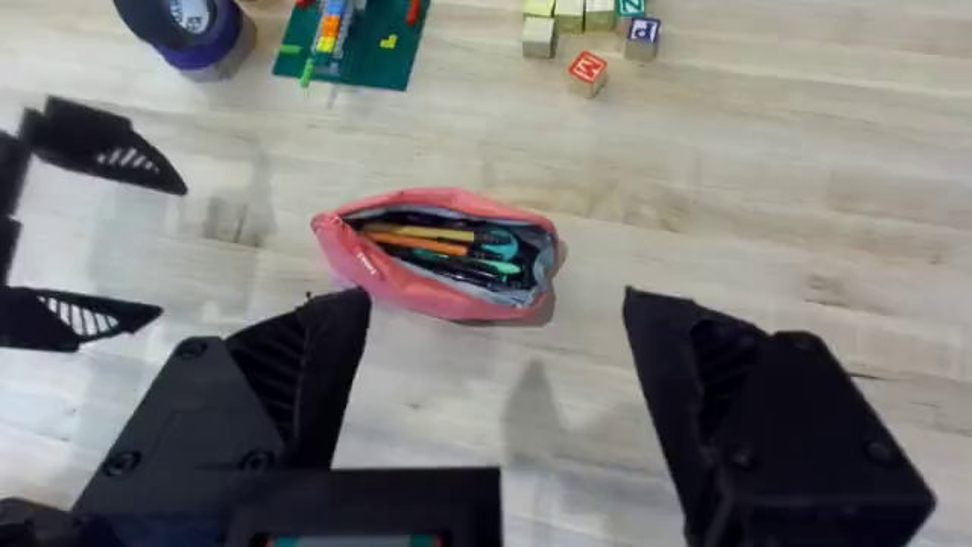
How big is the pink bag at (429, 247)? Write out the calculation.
Real size ≈ 21.2 cm
Edges: (314, 219), (548, 277)
Size in pixels = sqrt((548 - 314)^2 + (277 - 219)^2) = 241 px
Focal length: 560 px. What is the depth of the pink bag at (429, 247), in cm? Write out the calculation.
Distance = focal length * real size / size in pixels = 560 * 21.2 / 241 = 49.3 cm
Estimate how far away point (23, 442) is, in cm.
56.0
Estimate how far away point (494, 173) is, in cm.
57.3
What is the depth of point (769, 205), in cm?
53.0
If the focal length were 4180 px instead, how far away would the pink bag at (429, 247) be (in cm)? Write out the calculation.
Distance = focal length * real size / size in pixels = 4180 * 21.2 / 241 = 367.7 cm
